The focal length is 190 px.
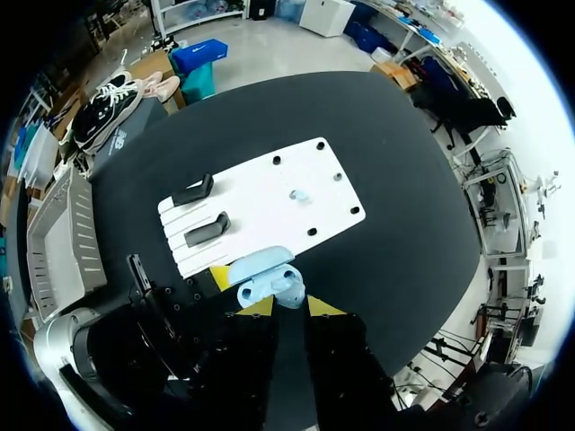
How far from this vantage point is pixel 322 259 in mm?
281

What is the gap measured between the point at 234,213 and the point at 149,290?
0.550 ft

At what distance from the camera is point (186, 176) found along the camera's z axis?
26.2 cm

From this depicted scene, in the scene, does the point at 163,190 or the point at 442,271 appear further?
the point at 442,271

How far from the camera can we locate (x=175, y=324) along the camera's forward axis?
115 millimetres

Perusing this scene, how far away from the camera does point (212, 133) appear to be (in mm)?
279

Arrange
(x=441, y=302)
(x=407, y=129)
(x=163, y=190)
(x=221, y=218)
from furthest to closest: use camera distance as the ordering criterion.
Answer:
(x=407, y=129) > (x=441, y=302) > (x=163, y=190) > (x=221, y=218)

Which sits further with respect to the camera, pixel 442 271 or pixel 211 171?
pixel 442 271

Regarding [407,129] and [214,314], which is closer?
[214,314]

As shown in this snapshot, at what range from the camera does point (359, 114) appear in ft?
1.115

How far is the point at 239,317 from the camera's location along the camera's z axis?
0.086 meters

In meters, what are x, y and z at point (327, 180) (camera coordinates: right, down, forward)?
(0.057, -0.071, 0.292)

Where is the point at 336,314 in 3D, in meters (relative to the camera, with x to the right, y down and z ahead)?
(0.023, 0.046, 0.089)

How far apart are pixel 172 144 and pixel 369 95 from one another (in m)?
0.451

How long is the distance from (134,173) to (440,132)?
2.568 meters

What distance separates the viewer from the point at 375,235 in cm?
30.3

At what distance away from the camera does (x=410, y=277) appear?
1.012 ft

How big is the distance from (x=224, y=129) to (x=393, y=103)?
0.431 meters

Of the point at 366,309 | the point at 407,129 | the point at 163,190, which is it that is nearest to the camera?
the point at 163,190

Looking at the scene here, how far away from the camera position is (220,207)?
0.258m

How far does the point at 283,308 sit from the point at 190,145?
0.997 ft

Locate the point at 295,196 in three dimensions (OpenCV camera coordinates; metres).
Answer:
(0.005, -0.041, 0.264)

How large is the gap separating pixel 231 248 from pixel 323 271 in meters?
0.140
